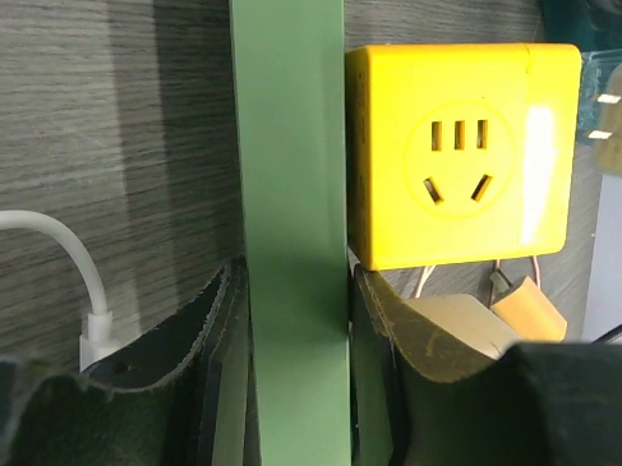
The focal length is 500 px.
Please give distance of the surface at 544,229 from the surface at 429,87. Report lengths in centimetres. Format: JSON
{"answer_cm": 5.2}

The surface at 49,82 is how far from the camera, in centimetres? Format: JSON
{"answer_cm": 12.5}

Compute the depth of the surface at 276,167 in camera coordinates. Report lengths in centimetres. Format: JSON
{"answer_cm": 12.5}

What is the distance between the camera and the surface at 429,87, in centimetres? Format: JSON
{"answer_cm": 12.1}

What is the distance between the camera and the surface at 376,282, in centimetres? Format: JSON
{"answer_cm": 12.6}

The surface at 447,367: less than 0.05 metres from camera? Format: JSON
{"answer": false}

